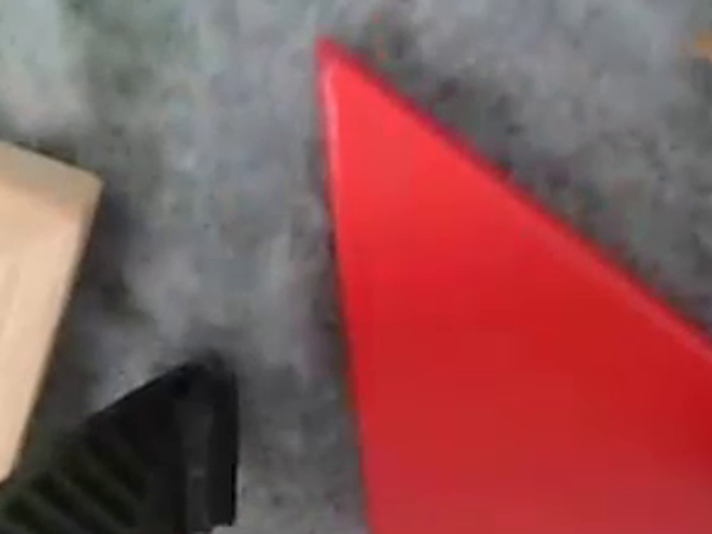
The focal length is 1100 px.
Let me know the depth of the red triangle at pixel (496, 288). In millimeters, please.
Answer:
around 105 millimeters
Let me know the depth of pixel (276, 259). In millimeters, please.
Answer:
around 111 millimeters
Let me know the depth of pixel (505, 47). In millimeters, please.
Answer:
around 104 millimeters
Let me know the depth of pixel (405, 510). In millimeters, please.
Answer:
around 115 millimeters
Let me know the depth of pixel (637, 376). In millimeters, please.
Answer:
around 109 millimeters
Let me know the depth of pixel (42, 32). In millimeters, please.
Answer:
around 99 millimeters
